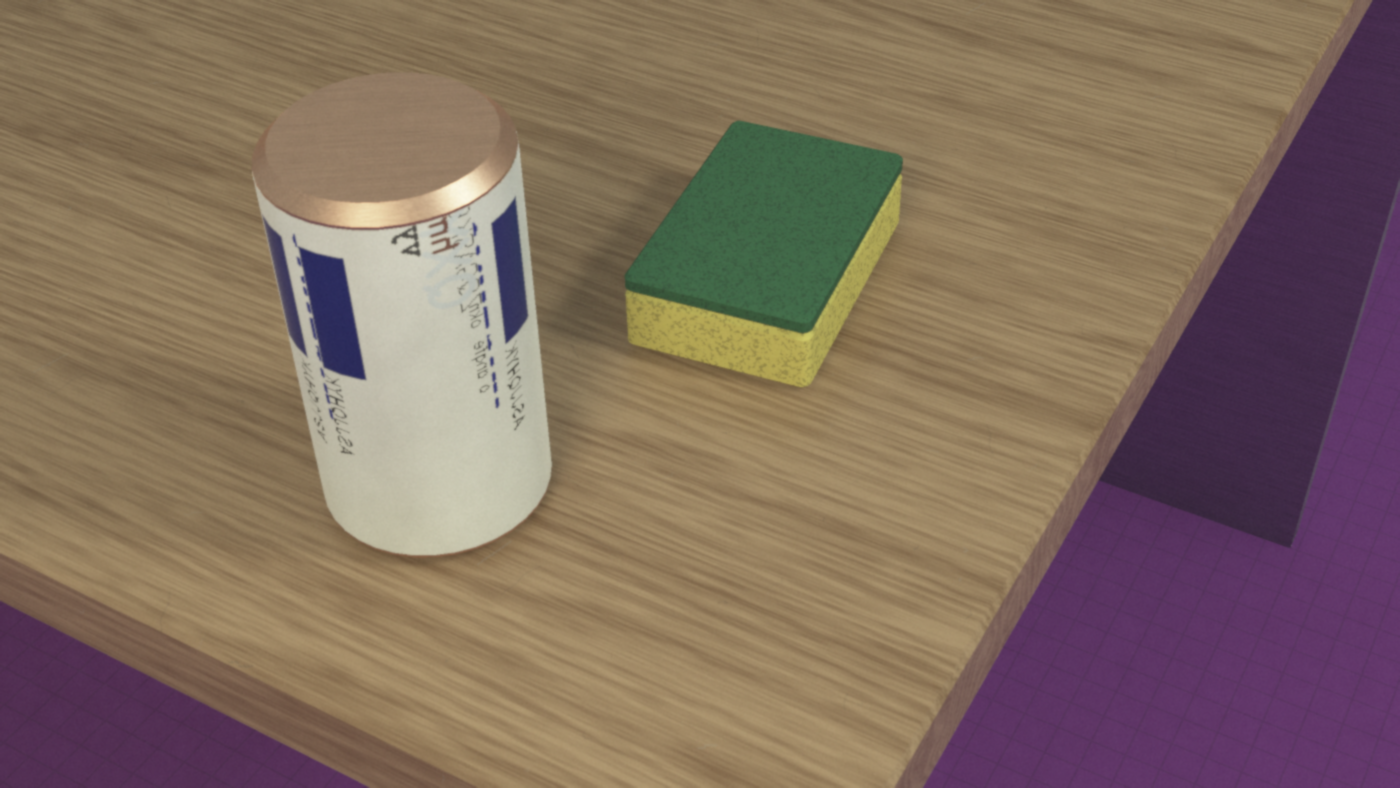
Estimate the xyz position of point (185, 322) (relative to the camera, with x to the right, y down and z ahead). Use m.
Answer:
(-0.168, -0.023, 0.582)

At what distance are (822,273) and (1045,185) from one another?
123 millimetres

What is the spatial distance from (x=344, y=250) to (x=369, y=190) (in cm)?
1.6

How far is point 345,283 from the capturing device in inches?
17.06

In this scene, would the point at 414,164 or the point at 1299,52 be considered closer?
the point at 414,164

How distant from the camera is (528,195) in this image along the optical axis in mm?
632

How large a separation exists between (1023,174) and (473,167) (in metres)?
0.267

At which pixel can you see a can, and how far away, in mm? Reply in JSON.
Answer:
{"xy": [409, 308], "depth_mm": 438}

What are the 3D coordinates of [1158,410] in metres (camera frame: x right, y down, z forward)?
(0.335, 0.012, 1.306)

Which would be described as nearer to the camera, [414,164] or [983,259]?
[414,164]

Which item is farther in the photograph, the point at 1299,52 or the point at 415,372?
the point at 1299,52

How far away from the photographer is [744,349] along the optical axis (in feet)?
1.802

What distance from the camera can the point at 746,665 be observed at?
472 mm

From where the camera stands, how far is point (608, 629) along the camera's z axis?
0.482 metres

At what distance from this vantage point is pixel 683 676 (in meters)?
0.469

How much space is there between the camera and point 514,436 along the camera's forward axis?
485 mm

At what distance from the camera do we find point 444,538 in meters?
0.493

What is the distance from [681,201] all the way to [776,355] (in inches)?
2.64
